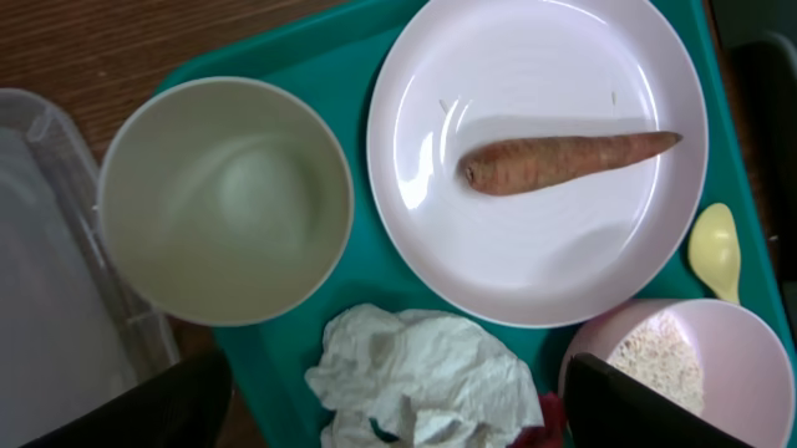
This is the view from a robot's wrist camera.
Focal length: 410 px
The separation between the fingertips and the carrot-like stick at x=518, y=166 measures 13.0 cm.
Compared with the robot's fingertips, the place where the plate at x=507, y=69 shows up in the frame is higher.
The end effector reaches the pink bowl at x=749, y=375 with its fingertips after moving 19.6 cm to the right, 10.1 cm down and 9.4 cm forward.
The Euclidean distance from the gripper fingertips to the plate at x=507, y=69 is 17.9 cm.
